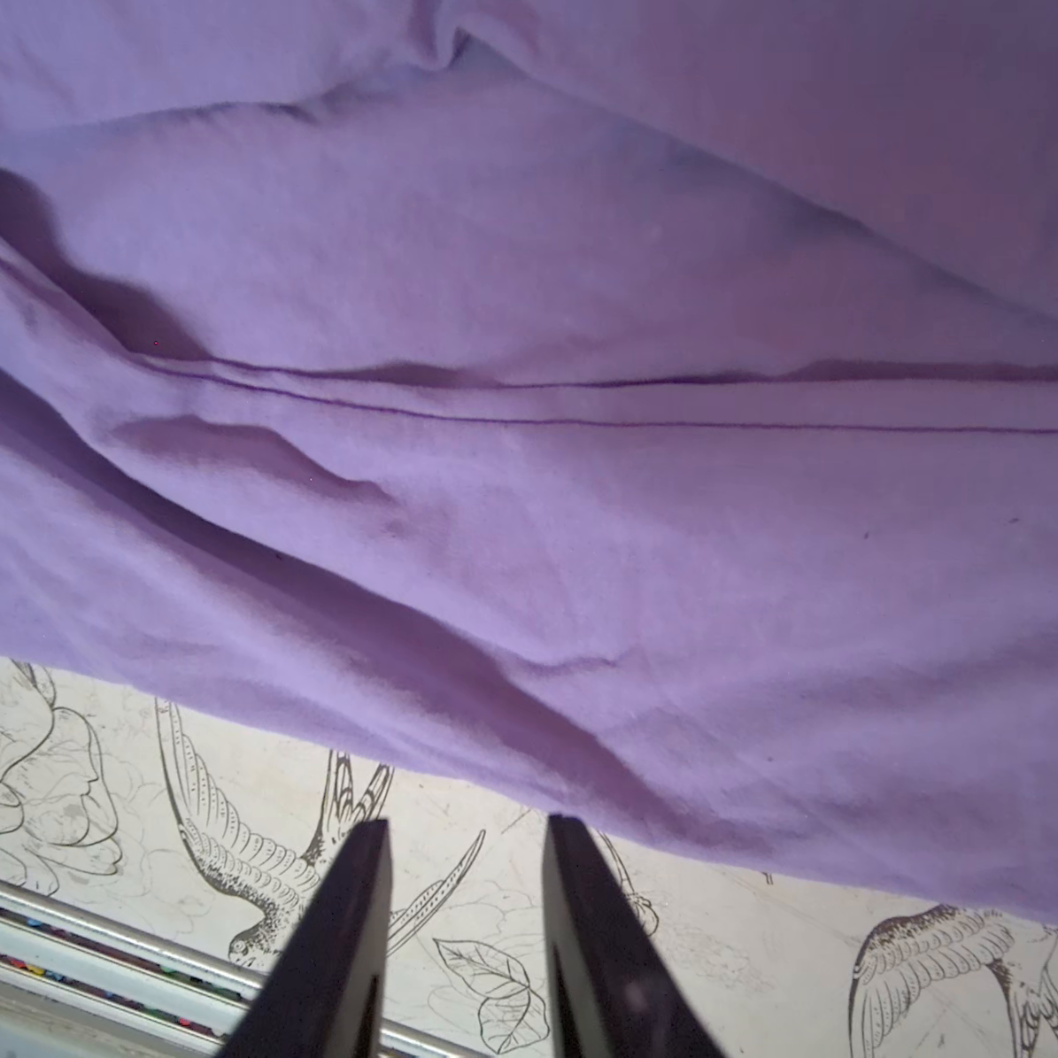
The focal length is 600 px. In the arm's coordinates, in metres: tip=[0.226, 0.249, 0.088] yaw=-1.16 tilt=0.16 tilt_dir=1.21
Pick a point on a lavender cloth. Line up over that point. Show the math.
Lavender cloth: pixel (589, 418)
Where the gripper would land: (502, 611)
Offset right in the picture ≈ 0.021 m
Offset up in the picture ≈ 0.051 m
Picture right, in the arm's axes = (cos(yaw), sin(yaw)) = (cos(-1.16), sin(-1.16)) = (0.399, -0.917)
Picture up, in the arm's axes = (-sin(yaw), cos(yaw)) = (0.917, 0.399)
Move = offset right × picture right + offset up × picture up = 0.021 × (0.399, -0.917) + 0.051 × (0.917, 0.399) = (0.055, 0.001) m
New position = tip + move = (0.226, 0.249) + (0.055, 0.001) = (0.281, 0.250) m
Distance to move = √(0.055² + 0.001²) = 0.055 m
Lined up to begin with (within 0.02 m)? 0.055 ≥ 0.02, so no
